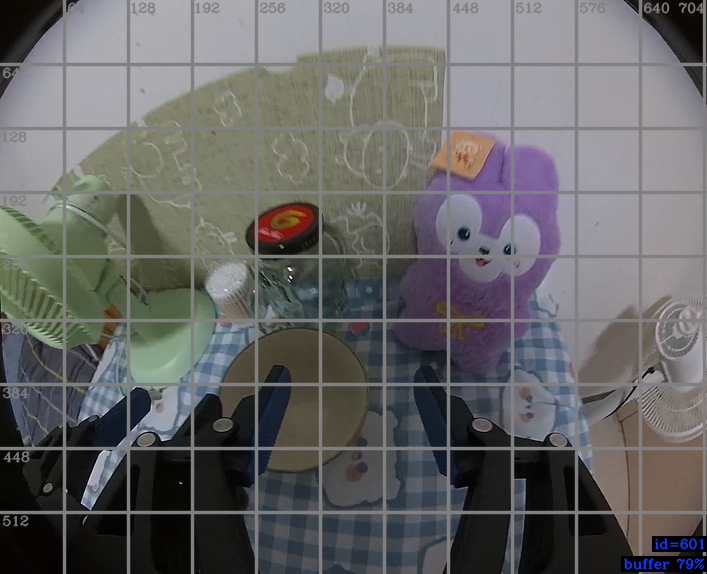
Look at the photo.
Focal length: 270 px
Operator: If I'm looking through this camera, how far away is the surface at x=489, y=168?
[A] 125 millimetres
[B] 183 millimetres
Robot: [B] 183 millimetres
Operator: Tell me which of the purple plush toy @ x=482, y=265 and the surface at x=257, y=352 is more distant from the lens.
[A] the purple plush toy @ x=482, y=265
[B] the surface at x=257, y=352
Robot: [B] the surface at x=257, y=352
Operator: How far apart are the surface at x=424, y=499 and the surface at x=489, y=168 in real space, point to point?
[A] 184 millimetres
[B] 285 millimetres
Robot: [B] 285 millimetres
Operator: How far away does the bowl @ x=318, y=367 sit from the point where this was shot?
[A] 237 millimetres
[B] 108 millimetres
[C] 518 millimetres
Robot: [A] 237 millimetres
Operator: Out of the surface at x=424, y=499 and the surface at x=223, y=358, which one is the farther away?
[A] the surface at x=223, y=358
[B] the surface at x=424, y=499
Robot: [A] the surface at x=223, y=358
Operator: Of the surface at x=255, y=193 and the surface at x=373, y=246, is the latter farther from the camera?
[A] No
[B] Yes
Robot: [B] Yes
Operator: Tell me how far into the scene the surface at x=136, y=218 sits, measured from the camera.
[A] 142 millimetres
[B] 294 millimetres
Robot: [B] 294 millimetres
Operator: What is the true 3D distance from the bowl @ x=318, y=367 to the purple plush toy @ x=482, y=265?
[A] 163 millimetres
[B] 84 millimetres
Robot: [A] 163 millimetres
